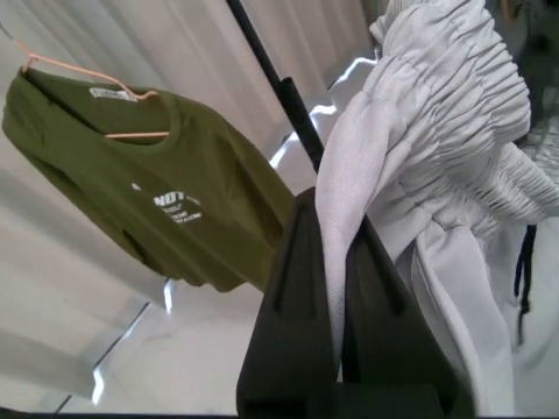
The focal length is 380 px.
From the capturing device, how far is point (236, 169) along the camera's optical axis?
0.535m

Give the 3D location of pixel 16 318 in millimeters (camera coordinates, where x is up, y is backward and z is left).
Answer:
(-360, -1257, 864)

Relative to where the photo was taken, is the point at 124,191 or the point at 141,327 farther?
the point at 141,327

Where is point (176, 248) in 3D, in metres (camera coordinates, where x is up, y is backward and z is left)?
(-0.076, -0.740, 0.199)

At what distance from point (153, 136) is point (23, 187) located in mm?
853

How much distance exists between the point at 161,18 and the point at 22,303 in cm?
104.4

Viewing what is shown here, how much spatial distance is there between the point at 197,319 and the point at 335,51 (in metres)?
1.453

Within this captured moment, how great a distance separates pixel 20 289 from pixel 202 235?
90.9cm

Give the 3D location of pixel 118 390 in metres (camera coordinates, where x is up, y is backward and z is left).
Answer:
(-0.679, -1.418, 0.602)

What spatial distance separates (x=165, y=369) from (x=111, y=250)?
18.85 inches

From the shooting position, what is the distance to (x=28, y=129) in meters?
0.552

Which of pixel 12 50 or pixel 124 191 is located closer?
pixel 124 191

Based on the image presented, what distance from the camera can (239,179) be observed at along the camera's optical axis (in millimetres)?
546

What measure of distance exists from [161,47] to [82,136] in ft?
2.857

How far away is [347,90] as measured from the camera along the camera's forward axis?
195.0 cm

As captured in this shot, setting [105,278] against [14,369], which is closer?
[14,369]

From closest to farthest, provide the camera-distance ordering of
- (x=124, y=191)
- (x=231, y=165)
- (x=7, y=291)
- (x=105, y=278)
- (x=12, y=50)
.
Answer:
1. (x=231, y=165)
2. (x=124, y=191)
3. (x=12, y=50)
4. (x=7, y=291)
5. (x=105, y=278)

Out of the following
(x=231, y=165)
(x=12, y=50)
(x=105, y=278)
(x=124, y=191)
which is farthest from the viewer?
(x=105, y=278)

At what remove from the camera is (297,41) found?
1663 millimetres

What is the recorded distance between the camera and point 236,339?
4.399 feet

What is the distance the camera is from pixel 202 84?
4.737ft

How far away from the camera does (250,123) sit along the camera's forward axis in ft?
5.532

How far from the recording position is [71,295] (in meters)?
1.361
